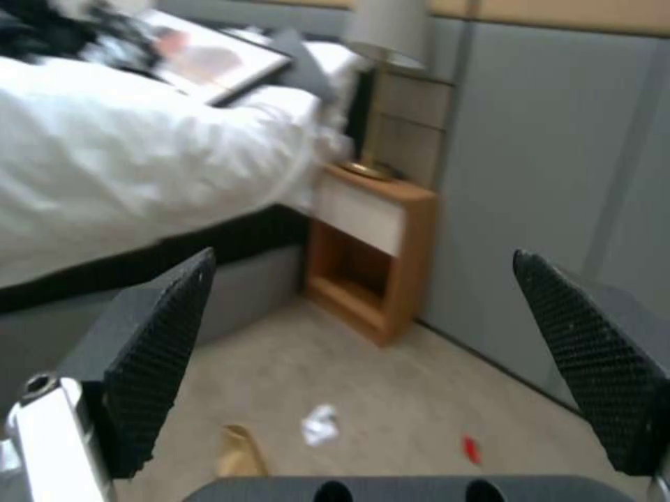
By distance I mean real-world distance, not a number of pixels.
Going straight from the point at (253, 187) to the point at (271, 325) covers 0.42 meters.
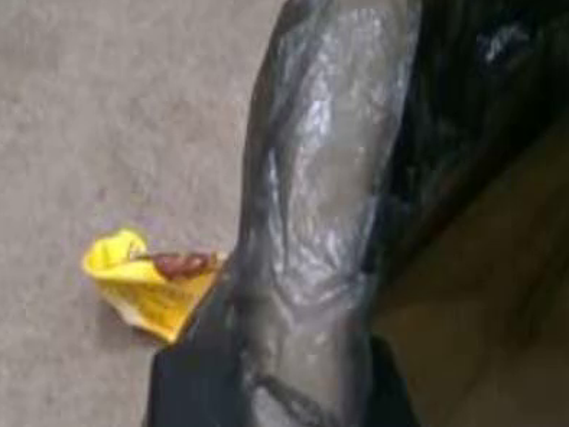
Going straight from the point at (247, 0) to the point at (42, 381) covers 0.41 meters.
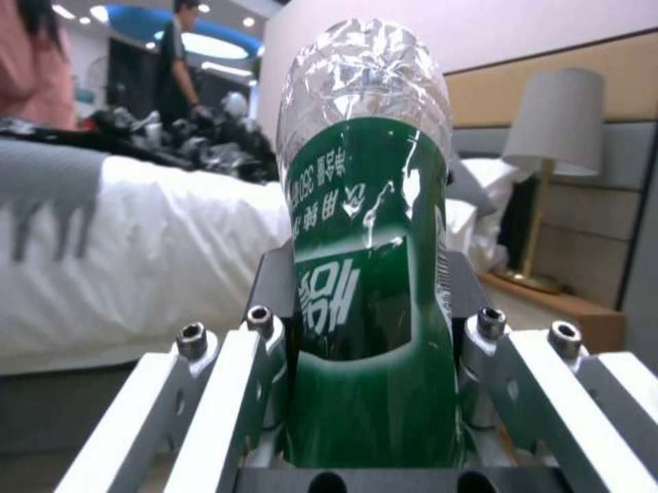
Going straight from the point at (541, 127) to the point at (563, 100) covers 0.09 meters.
